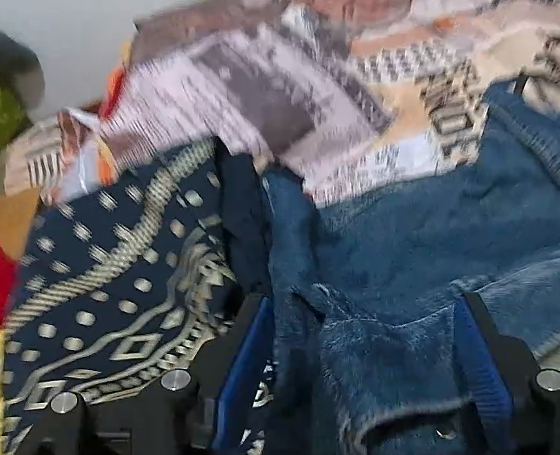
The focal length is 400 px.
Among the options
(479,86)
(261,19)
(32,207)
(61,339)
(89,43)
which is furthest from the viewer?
(89,43)

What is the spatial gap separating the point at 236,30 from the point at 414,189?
1.074 ft

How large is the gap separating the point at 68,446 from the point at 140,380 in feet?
0.36

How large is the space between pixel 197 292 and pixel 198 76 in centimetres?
29.7

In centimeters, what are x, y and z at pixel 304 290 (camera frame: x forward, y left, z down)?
(17.6, -1.0, 2.7)

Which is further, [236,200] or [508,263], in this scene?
[236,200]

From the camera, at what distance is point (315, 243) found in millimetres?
204

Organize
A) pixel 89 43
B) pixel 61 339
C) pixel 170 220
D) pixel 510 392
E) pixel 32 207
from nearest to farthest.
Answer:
pixel 510 392, pixel 61 339, pixel 170 220, pixel 32 207, pixel 89 43

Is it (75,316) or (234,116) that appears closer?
(75,316)

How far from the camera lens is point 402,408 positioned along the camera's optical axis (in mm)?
108

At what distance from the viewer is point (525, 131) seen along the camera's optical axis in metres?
0.23

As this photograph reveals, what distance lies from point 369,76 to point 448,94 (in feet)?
0.34

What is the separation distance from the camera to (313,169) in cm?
38.9

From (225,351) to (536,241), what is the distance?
0.19m

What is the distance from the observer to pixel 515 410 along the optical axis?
0.06m

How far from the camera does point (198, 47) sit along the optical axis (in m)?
0.42

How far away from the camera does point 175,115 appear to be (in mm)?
377

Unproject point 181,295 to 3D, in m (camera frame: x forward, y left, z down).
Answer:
(0.192, 0.049, 0.033)

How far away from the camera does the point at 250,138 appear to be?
380 millimetres

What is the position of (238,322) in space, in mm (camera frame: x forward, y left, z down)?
(103, 11, 25)

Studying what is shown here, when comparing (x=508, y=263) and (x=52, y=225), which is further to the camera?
(x=52, y=225)

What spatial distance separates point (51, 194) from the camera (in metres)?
0.69

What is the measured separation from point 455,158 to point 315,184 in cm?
12.8
